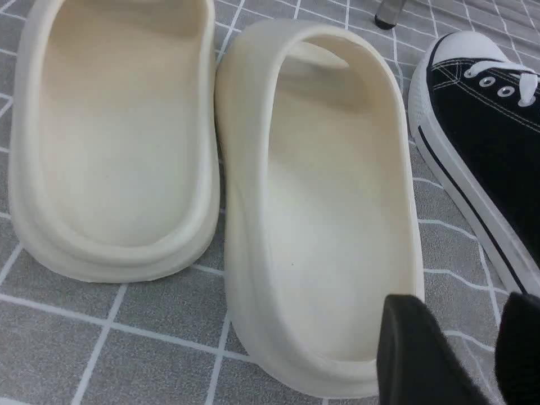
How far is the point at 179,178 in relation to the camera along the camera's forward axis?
0.246 metres

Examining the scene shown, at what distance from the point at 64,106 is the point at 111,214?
71 millimetres

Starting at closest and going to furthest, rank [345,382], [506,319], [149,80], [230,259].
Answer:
[506,319] < [345,382] < [230,259] < [149,80]

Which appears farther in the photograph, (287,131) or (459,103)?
(459,103)

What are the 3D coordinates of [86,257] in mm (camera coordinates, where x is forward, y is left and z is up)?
(202, 73, -22)

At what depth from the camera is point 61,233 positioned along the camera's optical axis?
20.0cm

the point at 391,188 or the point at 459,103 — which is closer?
the point at 391,188

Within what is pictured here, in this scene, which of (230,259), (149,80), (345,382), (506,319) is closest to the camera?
(506,319)

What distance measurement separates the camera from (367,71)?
27.0 centimetres

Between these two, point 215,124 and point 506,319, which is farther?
point 215,124

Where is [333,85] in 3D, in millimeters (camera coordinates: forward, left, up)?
(292, -36, 67)

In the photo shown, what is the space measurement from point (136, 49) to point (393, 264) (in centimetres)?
19.0

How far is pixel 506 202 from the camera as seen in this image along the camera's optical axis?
29.8 centimetres

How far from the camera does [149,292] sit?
225 mm

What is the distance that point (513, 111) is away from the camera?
325 mm

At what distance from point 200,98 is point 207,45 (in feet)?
0.125

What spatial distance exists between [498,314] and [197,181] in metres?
0.176

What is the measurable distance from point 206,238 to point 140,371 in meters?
0.062

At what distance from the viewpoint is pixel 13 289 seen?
208mm

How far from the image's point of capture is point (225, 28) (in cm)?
40.1

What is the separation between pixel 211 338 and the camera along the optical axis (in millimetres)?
218

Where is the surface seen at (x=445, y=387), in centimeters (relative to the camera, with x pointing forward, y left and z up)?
(8.3, -2.9, -3.0)

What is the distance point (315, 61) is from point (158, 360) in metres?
0.183
